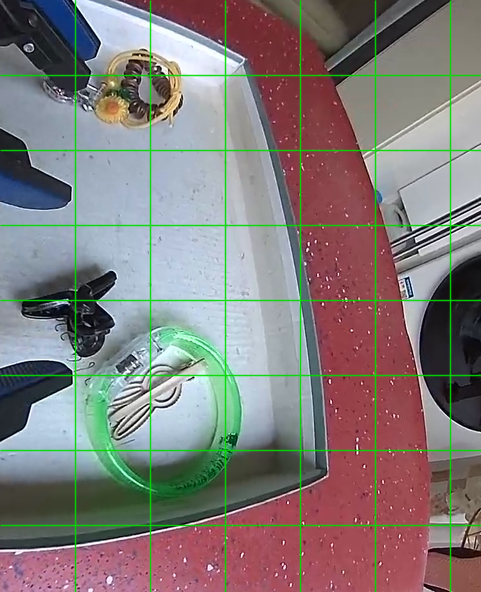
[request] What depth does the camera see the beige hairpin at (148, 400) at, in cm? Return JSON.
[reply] {"answer_cm": 16.6}
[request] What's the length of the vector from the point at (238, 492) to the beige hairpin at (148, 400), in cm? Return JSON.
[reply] {"answer_cm": 6.0}
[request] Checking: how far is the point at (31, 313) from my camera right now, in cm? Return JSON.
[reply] {"answer_cm": 13.8}
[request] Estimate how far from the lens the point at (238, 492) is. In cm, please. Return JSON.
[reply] {"answer_cm": 16.5}
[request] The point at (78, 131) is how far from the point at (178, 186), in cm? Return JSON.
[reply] {"answer_cm": 6.5}
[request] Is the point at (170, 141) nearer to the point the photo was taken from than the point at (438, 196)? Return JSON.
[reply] {"answer": true}
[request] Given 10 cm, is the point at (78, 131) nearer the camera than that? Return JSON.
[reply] {"answer": false}
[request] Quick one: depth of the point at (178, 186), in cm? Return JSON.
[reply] {"answer_cm": 22.1}
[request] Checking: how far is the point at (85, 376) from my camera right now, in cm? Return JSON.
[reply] {"answer_cm": 15.3}
